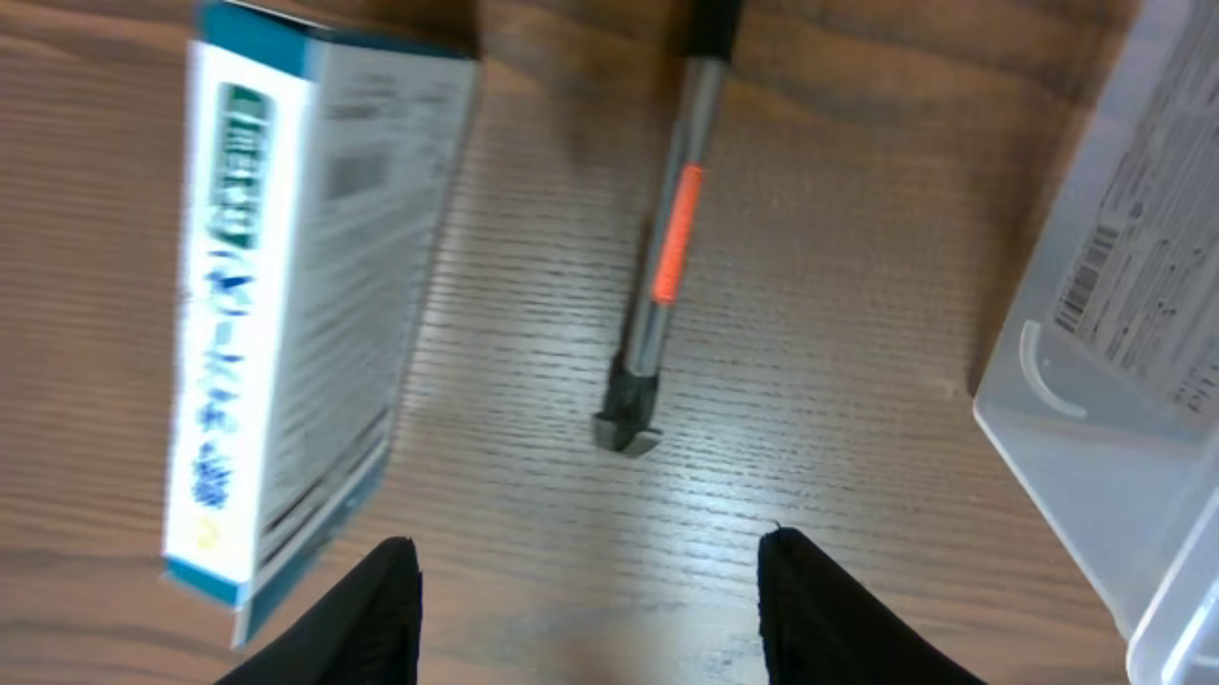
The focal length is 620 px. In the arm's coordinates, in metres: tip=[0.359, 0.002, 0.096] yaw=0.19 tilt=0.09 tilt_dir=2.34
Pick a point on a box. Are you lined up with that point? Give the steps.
Box: pixel (328, 111)
Spot straight below the gripper: (627, 320)
Error right in the picture ≈ -0.052 m
Error up in the picture ≈ 0.065 m
Picture right, in the arm's axes = (cos(yaw), sin(yaw)) = (cos(0.19), sin(0.19)) = (0.982, 0.189)
Picture up, in the arm's axes = (-sin(yaw), cos(yaw)) = (-0.189, 0.982)
Move = error right × picture right + error up × picture up = -0.052 × (0.982, 0.189) + 0.065 × (-0.189, 0.982) = (-0.063, 0.054) m
Target = tip + move = (0.359, 0.002) + (-0.063, 0.054) = (0.296, 0.056) m
Length of the move = √((-0.063)² + 0.054²) = 0.083 m
Lined up (within 0.02 m)? 0.083 ≥ 0.02, so no
